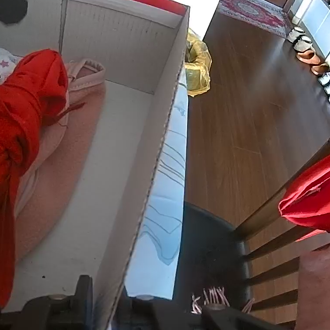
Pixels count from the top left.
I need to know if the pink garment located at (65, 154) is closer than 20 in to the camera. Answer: yes
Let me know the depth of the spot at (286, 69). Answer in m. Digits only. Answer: 2.054
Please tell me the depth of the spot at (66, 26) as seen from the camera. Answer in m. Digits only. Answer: 0.268
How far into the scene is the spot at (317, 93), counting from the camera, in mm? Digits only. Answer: 2031
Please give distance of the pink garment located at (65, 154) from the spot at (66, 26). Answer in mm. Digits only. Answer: 123
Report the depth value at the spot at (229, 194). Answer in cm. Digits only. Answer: 126.2
